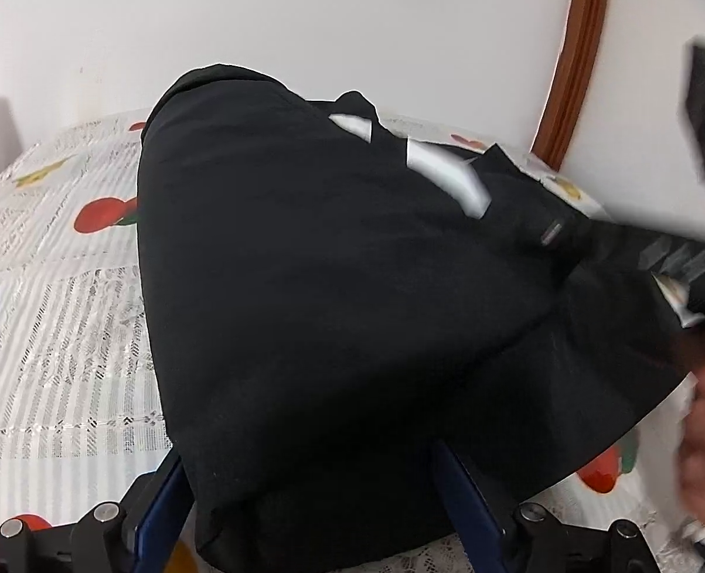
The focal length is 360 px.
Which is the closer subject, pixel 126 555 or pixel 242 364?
pixel 126 555

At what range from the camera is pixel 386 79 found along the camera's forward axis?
1.775 feet

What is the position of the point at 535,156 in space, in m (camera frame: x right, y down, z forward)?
(0.389, -0.287, 0.666)

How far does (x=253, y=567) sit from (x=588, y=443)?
0.133 metres

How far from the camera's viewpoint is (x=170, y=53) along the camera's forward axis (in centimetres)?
40.1

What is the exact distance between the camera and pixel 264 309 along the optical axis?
102 mm

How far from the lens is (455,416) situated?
0.351 feet

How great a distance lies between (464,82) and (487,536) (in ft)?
2.301

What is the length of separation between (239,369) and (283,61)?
537 millimetres

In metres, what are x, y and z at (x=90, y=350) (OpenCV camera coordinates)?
(-0.118, 0.025, 0.131)

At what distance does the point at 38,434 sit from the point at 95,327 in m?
0.061

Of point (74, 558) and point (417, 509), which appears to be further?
point (417, 509)

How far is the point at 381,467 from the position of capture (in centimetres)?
9.6

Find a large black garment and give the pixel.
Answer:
(323, 301)

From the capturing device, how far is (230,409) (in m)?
0.087

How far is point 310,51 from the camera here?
0.475 meters

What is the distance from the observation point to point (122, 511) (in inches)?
2.27

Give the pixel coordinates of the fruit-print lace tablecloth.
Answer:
(30,395)

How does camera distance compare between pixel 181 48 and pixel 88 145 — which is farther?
pixel 181 48
